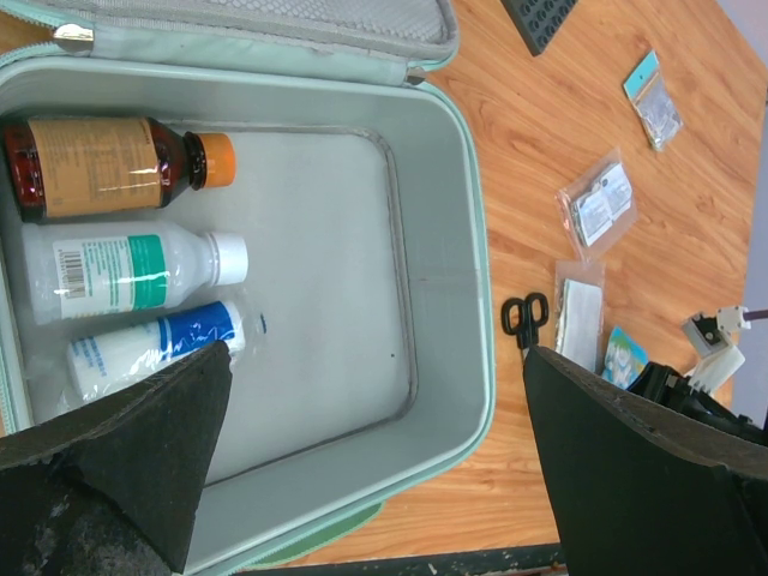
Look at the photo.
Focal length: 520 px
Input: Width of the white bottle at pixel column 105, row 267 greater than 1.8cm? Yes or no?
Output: yes
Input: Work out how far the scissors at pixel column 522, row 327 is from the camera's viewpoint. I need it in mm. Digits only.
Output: 468
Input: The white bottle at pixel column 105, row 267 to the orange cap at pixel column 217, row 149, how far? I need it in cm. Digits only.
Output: 8.2
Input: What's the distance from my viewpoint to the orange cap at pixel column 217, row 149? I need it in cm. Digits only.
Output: 26.4
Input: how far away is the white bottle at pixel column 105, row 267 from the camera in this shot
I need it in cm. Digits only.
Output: 22.8
